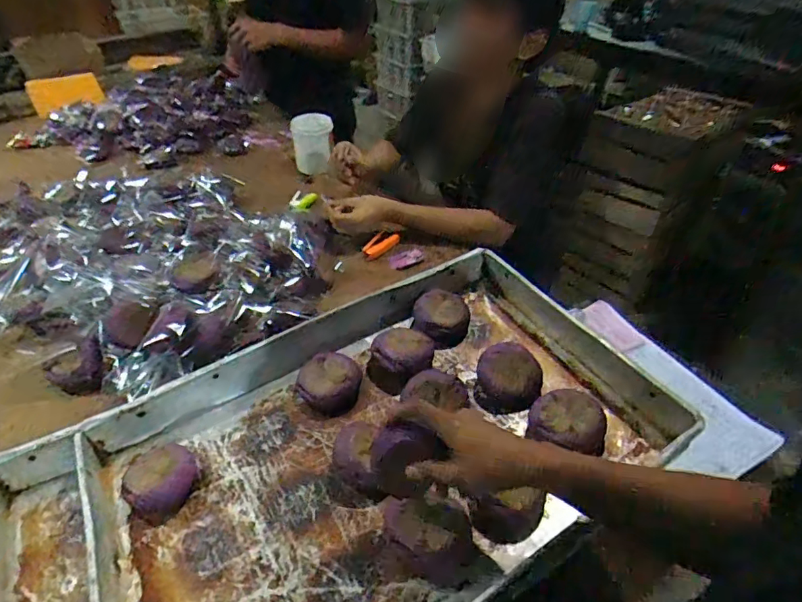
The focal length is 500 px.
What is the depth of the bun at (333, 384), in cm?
68.4
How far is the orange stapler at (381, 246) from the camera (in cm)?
111.0
